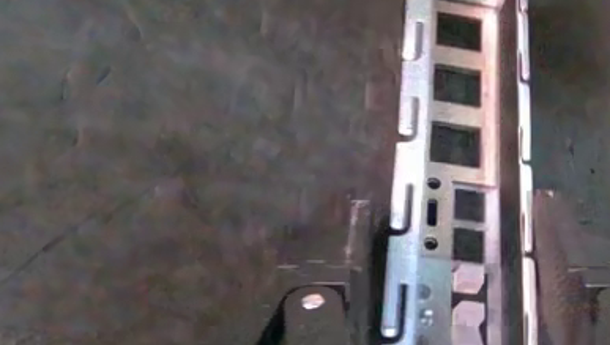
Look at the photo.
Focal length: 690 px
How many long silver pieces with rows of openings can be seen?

Just one

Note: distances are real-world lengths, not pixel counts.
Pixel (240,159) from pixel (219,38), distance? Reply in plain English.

Close to 3.2 cm.

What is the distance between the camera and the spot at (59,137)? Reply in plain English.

15.4 cm, roughly.

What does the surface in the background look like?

It is a dark, greyish-brown surface with a few faint marks or lines on it.

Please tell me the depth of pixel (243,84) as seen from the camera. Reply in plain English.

About 17.8 cm.

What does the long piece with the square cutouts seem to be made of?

Shiny silver metal

